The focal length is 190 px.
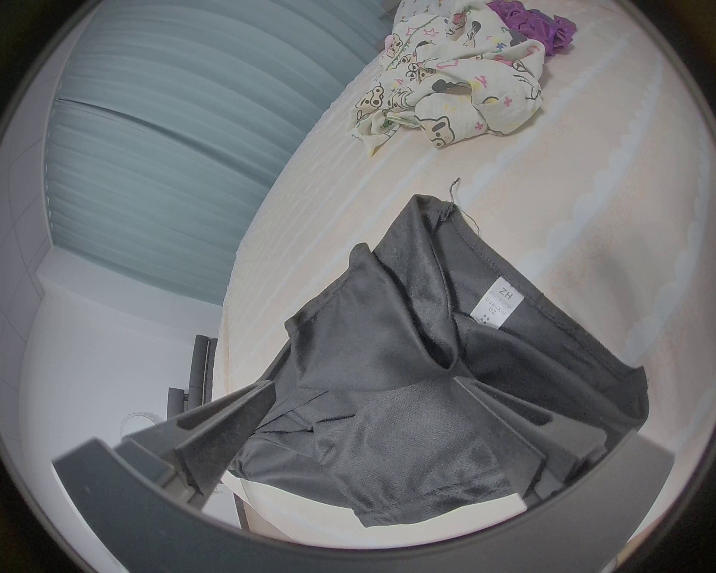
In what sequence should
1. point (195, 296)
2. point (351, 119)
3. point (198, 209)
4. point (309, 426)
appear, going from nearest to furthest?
point (309, 426) → point (351, 119) → point (198, 209) → point (195, 296)

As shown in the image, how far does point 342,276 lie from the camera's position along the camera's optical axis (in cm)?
21.3

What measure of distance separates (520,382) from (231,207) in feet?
6.047

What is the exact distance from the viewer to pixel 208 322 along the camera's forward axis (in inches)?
76.49

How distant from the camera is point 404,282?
143 millimetres

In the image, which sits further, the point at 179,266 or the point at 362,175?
the point at 179,266

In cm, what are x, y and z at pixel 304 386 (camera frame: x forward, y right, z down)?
(18.6, -5.5, 10.4)

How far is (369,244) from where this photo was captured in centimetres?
21.2

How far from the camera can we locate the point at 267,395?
3.17 inches

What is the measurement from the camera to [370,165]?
0.264m

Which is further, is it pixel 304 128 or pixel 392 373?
pixel 304 128

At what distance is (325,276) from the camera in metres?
0.259

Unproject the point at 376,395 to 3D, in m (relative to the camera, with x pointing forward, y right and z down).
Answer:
(0.129, 0.014, 0.079)

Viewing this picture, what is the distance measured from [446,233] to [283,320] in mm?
287

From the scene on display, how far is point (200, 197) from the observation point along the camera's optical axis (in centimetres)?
119.9

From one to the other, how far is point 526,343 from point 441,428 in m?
0.068

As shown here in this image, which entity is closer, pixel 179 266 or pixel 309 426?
pixel 309 426

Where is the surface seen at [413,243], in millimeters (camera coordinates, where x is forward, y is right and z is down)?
(144, 43, -34)

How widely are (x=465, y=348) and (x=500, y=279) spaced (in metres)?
0.049

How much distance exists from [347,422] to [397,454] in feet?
0.176

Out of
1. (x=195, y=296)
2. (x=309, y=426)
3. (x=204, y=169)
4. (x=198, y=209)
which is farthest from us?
(x=195, y=296)

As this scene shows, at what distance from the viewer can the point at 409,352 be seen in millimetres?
117

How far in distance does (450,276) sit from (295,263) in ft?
0.948
